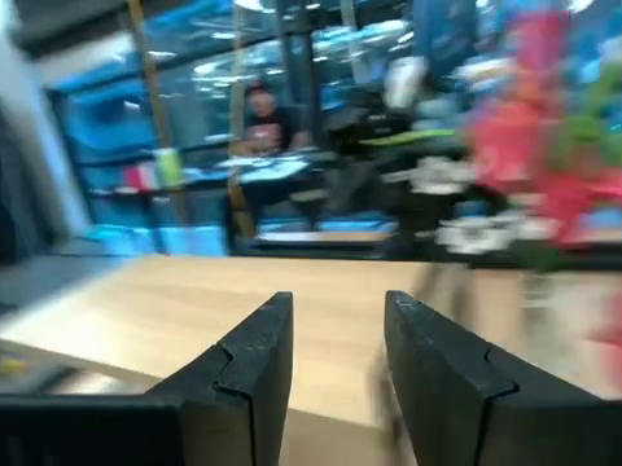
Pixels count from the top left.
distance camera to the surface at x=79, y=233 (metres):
4.21
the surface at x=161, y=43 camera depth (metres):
3.51
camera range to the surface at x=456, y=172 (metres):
0.30
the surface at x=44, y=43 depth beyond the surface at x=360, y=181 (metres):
3.18
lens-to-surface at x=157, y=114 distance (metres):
3.68
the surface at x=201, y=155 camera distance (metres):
3.75
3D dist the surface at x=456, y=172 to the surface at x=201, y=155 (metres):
3.68
